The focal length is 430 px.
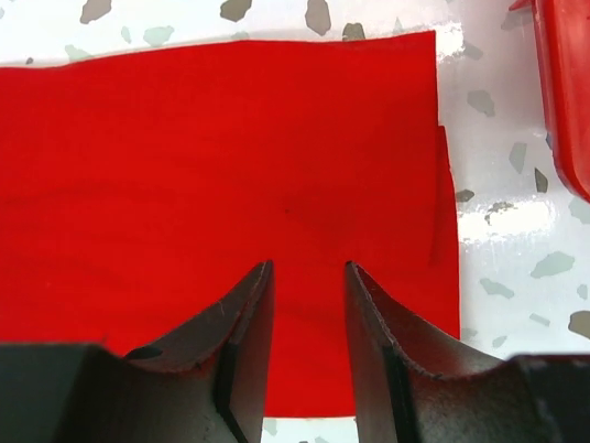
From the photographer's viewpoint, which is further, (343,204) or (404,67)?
(343,204)

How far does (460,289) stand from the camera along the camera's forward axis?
223 mm

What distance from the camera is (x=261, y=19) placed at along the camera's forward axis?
208 millimetres

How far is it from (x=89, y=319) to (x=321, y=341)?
14.6 cm

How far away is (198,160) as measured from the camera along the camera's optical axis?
229 millimetres

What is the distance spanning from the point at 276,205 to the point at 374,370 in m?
0.153

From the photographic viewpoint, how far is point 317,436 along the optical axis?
26.7 centimetres

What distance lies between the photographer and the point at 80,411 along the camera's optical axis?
34 millimetres

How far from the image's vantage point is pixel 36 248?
266 mm

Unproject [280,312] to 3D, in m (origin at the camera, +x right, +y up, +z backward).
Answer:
(-0.008, -0.051, -0.244)

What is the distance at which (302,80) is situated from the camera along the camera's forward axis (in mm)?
206

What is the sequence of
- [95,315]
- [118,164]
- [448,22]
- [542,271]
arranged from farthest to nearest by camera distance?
[95,315] → [118,164] → [542,271] → [448,22]

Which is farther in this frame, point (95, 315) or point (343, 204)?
point (95, 315)

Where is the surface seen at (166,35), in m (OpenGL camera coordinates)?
(-0.065, 0.094, -0.220)

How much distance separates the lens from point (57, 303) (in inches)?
10.80

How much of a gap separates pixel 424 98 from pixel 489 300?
0.358 ft

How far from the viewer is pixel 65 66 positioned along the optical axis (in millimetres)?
231

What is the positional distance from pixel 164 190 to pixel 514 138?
179 mm

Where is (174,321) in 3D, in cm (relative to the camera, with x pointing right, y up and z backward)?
(-7.2, -5.9, -26.0)

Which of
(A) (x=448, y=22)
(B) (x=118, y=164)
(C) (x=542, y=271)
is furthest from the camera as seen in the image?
(B) (x=118, y=164)

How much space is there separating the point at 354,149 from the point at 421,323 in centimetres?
13.0

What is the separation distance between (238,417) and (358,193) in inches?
5.86
